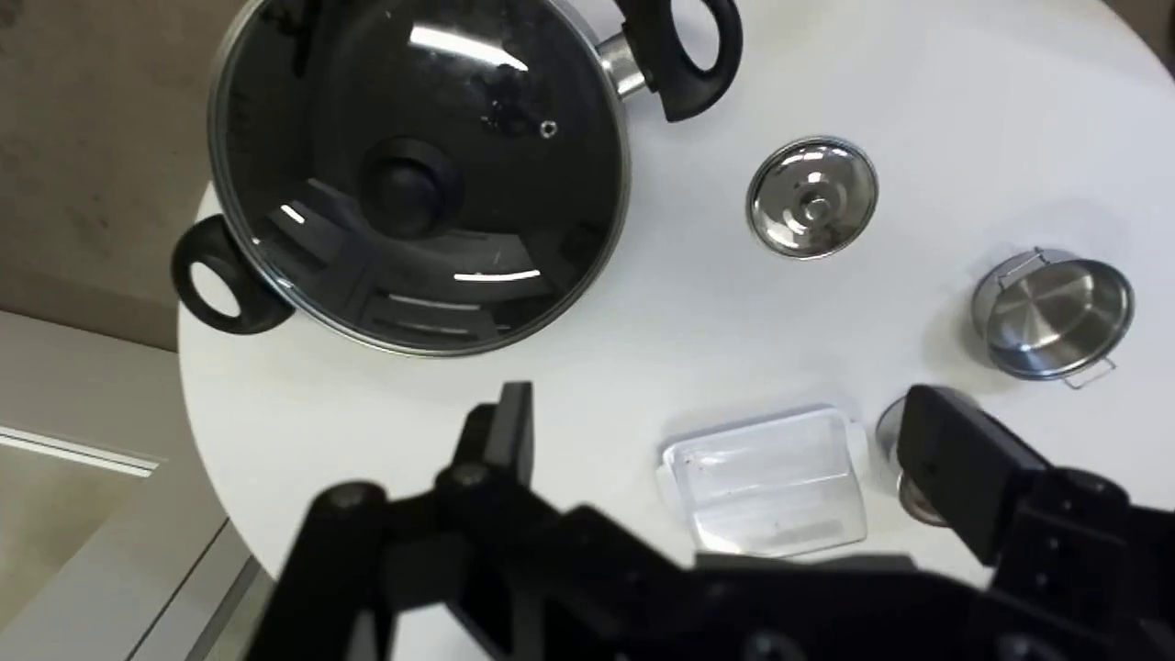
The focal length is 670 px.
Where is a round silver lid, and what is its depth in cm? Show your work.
Pixel: (813, 184)
Edges: (757, 234), (867, 161)
Span in the image = sqrt((867 - 757)^2 + (234 - 161)^2) = 132 px
Real span ≈ 9.3 cm
Depth = focal length * real span / span in the image = 670 * 9.3 / 132 = 47.2 cm
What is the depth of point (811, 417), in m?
0.591
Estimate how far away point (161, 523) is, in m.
1.183
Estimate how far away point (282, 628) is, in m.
0.081
